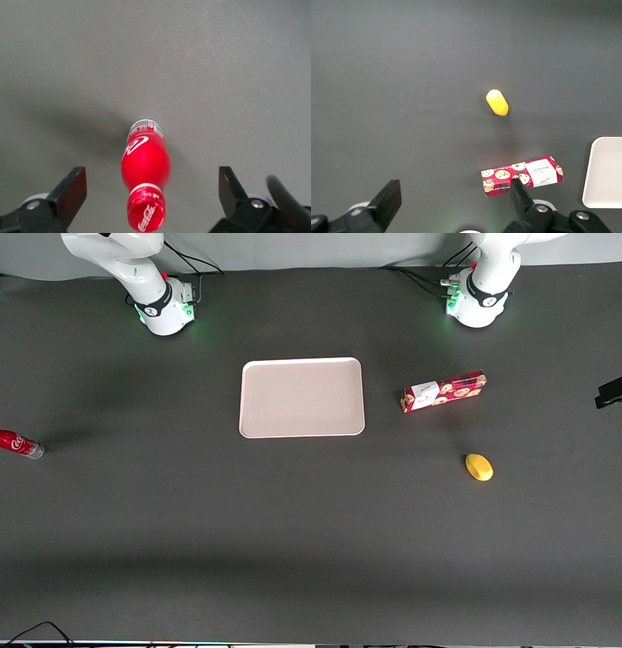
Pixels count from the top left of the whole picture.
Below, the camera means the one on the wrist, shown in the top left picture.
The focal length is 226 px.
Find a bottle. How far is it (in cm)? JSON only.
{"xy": [144, 163], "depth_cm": 19.7}
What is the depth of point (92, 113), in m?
0.328
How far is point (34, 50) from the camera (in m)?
0.311
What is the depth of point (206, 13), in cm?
32.6
